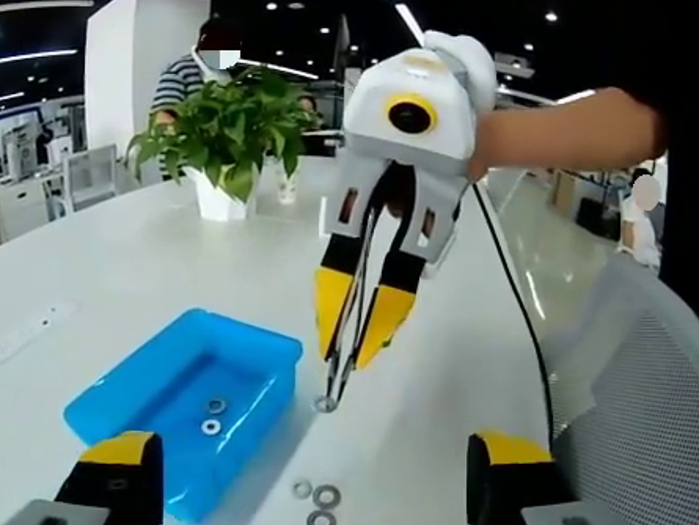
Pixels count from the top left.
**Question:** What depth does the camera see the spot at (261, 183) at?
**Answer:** About 110 cm from the camera.

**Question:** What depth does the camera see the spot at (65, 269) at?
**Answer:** About 44 cm from the camera.

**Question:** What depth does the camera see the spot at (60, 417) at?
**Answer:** About 19 cm from the camera.

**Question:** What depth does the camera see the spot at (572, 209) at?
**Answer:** About 439 cm from the camera.

